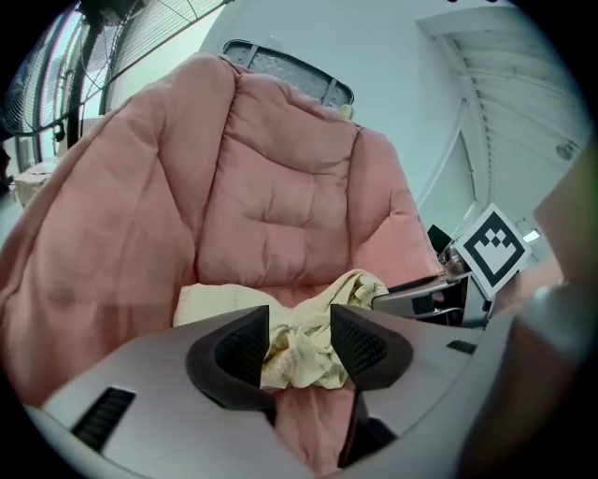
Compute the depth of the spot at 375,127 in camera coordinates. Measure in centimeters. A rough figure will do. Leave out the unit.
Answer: 85
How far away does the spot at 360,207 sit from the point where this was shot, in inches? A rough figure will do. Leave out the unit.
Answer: 15
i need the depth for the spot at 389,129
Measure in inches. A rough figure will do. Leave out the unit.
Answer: 35
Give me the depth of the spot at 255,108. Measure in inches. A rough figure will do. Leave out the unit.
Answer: 9
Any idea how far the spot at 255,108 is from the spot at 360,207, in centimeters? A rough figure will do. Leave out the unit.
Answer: 35
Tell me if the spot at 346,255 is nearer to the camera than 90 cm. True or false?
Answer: true
